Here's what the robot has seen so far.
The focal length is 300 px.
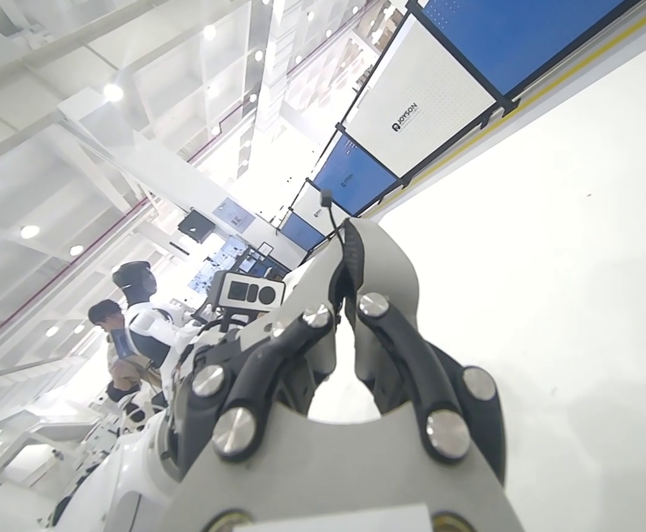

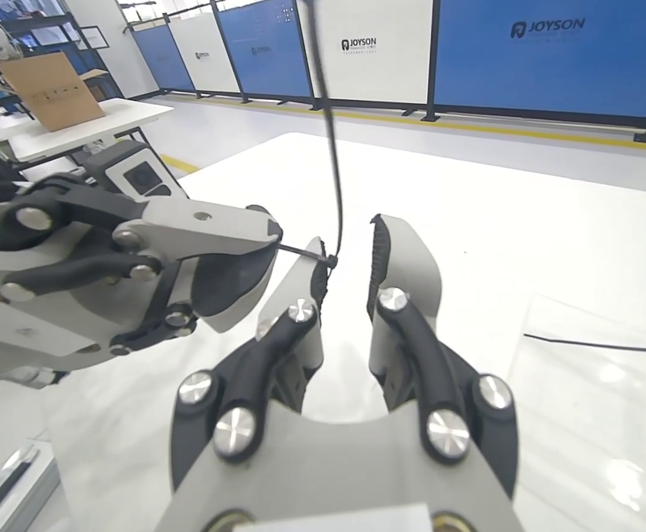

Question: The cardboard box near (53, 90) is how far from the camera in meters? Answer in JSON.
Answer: {"value_m": 1.14}

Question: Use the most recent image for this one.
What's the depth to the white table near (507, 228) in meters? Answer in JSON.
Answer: {"value_m": 0.31}

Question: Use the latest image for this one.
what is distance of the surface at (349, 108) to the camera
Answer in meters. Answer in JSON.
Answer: {"value_m": 2.46}

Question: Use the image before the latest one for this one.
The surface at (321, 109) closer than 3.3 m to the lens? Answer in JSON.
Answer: {"value": false}

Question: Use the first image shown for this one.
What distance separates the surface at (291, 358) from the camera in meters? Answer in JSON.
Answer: {"value_m": 0.08}

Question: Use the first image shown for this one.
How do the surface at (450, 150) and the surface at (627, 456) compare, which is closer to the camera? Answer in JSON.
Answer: {"value": "surface at (627, 456)"}

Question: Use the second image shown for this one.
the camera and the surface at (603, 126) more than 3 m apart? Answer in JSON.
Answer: {"value": false}

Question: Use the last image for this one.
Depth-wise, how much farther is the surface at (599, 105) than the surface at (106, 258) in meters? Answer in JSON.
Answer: {"value_m": 1.32}

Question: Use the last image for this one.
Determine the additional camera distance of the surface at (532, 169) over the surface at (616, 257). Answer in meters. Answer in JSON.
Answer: {"value_m": 1.14}

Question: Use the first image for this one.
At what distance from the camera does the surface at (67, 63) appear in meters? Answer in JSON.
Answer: {"value_m": 3.73}

